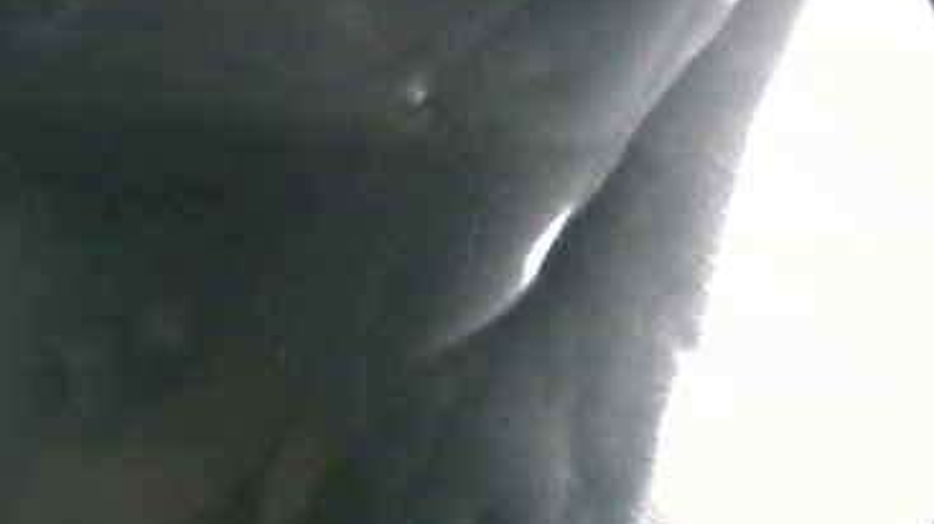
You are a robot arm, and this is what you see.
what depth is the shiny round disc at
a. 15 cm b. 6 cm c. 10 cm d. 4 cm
b
